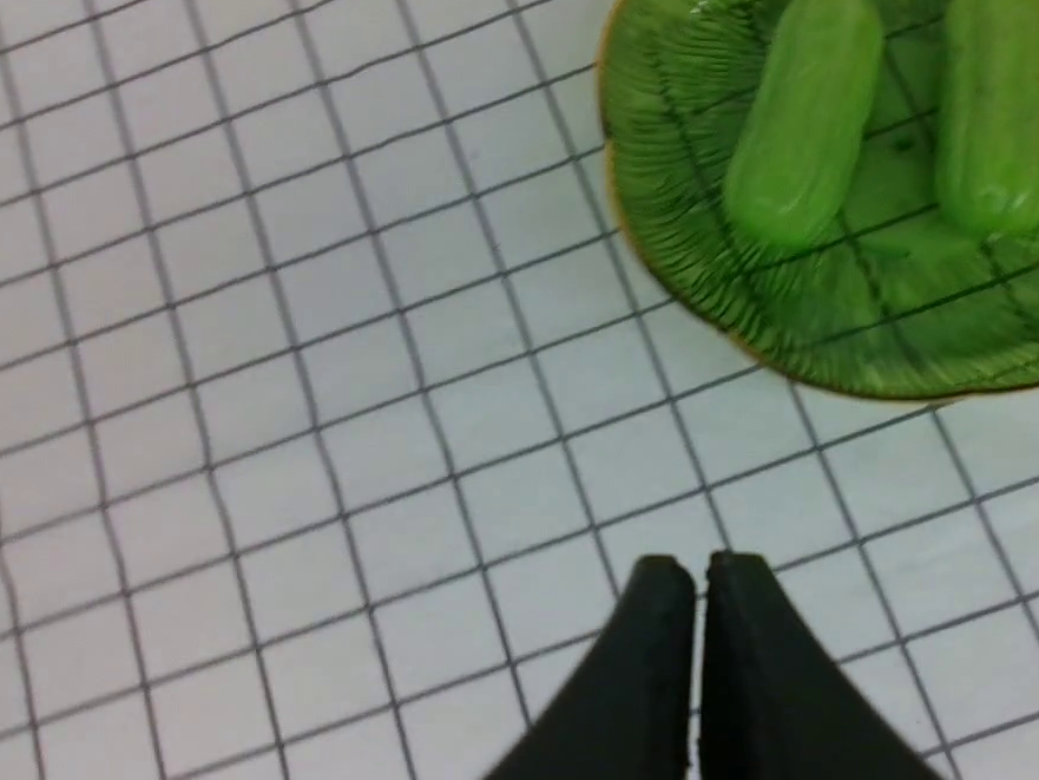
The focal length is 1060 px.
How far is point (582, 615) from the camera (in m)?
0.411
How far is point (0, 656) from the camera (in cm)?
43.3
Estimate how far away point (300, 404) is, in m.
0.449
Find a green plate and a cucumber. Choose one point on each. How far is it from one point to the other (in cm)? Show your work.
Green plate: pixel (903, 312), depth ~ 42.5 cm
Cucumber: pixel (789, 176), depth ~ 40.6 cm
Offset across the image ~ 7.0 cm
Depth offset = 42.5 - 40.6 = 1.9 cm
Distance = sqrt(offset across the image**2 + depth offset**2) = sqrt(7.0**2 + 1.9**2) = 7.3 cm
